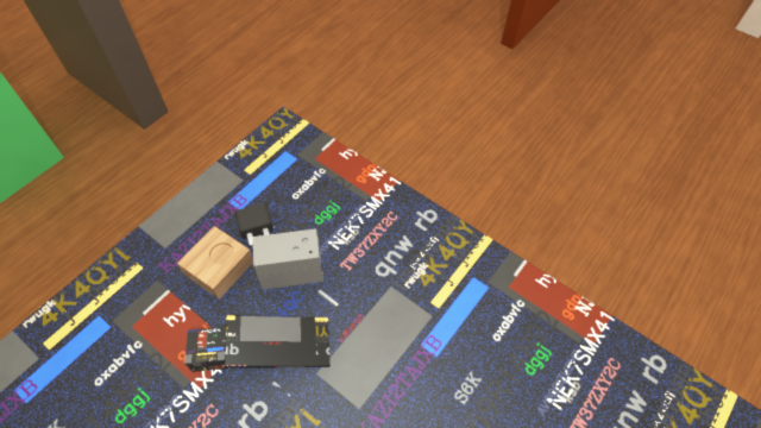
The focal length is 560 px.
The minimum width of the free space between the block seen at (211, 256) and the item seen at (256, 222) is 1.1 cm.
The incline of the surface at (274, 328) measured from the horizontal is 17 degrees.
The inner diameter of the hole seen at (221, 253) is 3.1 cm.
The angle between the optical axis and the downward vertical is 33 degrees.
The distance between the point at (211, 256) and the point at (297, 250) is 12.2 cm.
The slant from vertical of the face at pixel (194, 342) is 90 degrees.
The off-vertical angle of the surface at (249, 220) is 89 degrees.
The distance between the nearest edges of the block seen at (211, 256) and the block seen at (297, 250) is 1.0 cm.
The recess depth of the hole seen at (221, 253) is 0.5 cm.
